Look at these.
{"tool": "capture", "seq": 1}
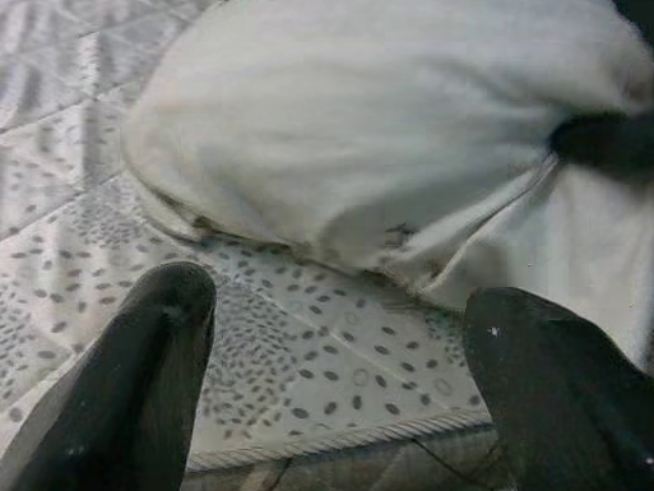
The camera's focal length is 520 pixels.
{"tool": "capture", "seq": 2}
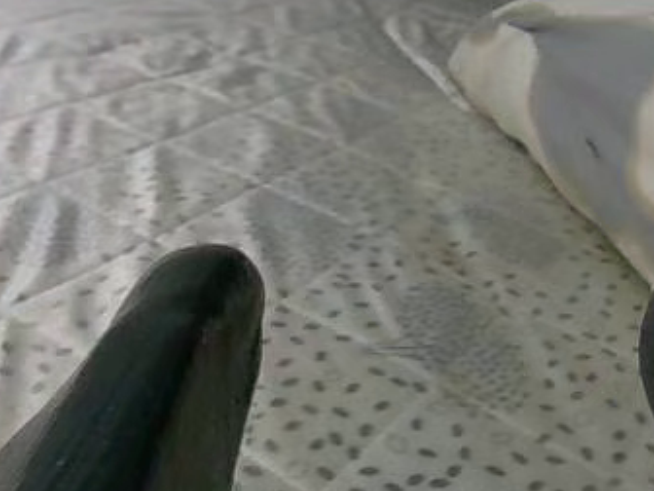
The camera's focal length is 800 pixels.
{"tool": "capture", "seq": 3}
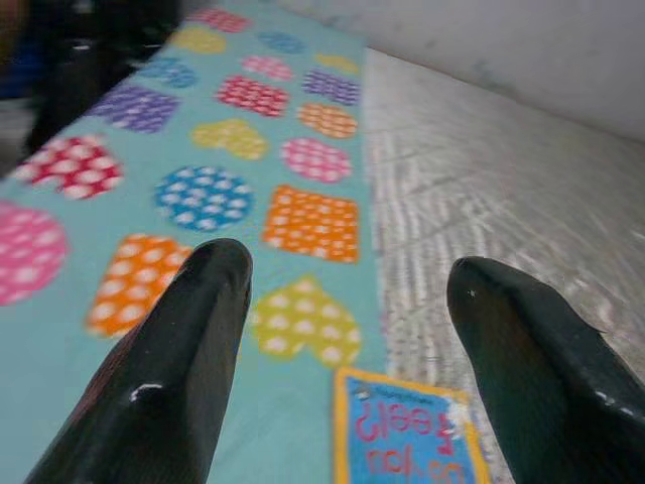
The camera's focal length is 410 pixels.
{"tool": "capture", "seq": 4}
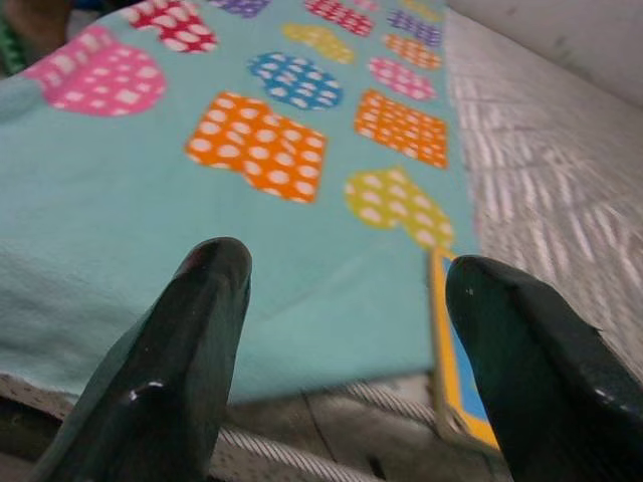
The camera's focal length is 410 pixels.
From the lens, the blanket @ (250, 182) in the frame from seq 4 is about 0.359 metres away.
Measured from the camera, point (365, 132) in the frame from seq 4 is 0.497 metres away.
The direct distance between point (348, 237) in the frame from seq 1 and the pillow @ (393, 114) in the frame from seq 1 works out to 0.068 metres.
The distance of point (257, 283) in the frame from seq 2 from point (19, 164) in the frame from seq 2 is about 0.486 metres.
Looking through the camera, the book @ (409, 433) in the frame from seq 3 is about 0.390 metres away.
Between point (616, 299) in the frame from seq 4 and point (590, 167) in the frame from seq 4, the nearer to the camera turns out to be point (616, 299) in the frame from seq 4.
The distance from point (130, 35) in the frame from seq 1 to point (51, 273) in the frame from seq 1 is 0.326 metres.
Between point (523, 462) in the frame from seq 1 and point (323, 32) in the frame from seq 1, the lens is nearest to point (523, 462) in the frame from seq 1.
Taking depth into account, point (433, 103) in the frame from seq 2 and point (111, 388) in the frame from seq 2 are 0.640 metres apart.
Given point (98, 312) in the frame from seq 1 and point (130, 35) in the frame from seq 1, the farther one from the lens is point (130, 35) in the frame from seq 1.
